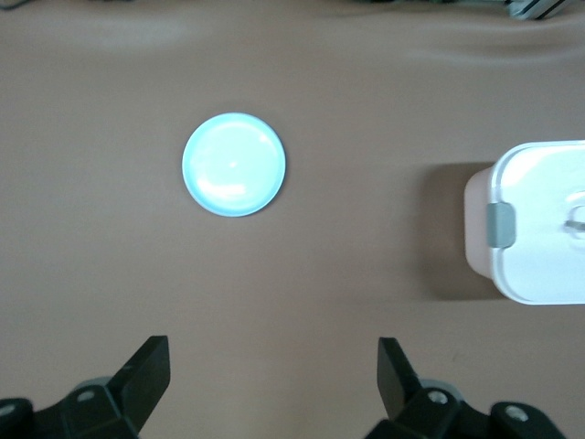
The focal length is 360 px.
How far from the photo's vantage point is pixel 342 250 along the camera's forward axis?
662mm

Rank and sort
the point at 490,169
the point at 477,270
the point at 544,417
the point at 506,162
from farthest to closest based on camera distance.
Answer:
the point at 477,270 > the point at 490,169 > the point at 506,162 > the point at 544,417

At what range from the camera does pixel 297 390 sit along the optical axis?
26.14 inches

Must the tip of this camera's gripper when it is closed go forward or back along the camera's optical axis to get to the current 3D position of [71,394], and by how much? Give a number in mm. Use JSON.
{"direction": "back", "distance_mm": 59}

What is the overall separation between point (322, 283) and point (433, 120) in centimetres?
37.1

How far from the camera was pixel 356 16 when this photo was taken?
656 millimetres

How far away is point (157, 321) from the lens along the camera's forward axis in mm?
659

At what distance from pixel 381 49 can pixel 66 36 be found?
0.59 meters

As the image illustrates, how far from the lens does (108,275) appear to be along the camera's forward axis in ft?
2.16

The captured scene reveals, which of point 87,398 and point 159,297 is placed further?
point 159,297

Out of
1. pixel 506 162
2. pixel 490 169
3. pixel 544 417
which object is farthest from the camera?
pixel 490 169

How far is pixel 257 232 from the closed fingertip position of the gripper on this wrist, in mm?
501

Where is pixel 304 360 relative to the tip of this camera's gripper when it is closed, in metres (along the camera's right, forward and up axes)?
(0.028, 0.499, -0.196)

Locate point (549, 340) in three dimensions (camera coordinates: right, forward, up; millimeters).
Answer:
(484, 668, -223)

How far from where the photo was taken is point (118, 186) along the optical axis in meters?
0.66

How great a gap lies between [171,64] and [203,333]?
0.50 meters

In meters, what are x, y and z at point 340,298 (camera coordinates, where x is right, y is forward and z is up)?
(0.084, 0.663, -0.141)

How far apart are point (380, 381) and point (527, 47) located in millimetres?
763

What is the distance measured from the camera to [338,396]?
0.67 metres

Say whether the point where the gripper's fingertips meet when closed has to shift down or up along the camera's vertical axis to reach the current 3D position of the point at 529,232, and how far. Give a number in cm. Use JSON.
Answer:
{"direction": "up", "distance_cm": 4.9}

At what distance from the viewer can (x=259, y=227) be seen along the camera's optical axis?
0.66m

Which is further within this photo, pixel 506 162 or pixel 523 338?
pixel 523 338

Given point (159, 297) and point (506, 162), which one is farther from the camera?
point (159, 297)

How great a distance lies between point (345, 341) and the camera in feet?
2.18

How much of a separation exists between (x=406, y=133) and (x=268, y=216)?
0.30 metres

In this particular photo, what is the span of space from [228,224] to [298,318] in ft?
0.72

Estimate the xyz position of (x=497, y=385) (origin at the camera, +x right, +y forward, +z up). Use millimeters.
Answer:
(385, 668, -308)
